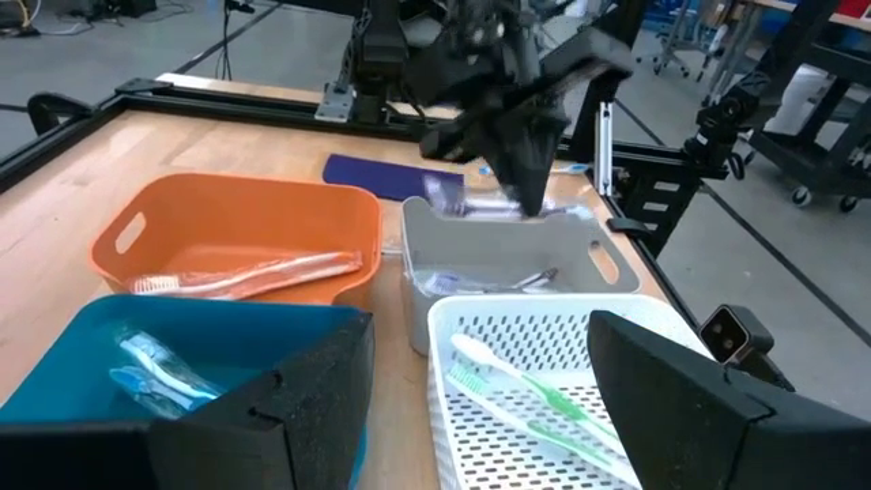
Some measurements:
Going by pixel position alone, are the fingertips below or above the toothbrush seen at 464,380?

above

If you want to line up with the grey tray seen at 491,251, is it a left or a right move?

right

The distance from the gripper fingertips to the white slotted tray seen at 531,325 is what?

roughly 8.7 in

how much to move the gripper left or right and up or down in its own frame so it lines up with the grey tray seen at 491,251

right by 1.8 in / down by 4.2 in

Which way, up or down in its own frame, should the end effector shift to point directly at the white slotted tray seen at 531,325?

down

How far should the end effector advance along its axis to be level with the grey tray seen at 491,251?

roughly 13.5 in

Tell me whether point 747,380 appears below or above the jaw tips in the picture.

below

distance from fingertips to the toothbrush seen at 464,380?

roughly 8.1 in

